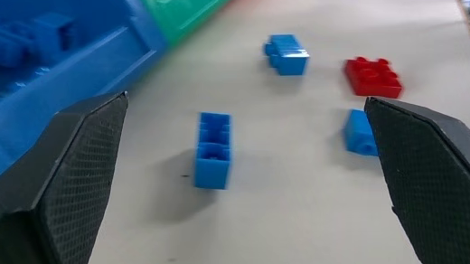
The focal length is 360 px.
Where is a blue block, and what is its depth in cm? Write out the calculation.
Pixel: (358, 134)
Endpoints: (351, 110), (363, 155)
Size in pixels = √((363 − 351)² + (155 − 110)²) = 47 px
Real size ≈ 2.6 cm
Distance from the camera = focal length × real size ÷ size in pixels = 360 × 2.6 ÷ 47 = 19.9 cm
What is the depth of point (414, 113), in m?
0.080
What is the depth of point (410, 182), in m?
0.079
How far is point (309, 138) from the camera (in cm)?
20.6
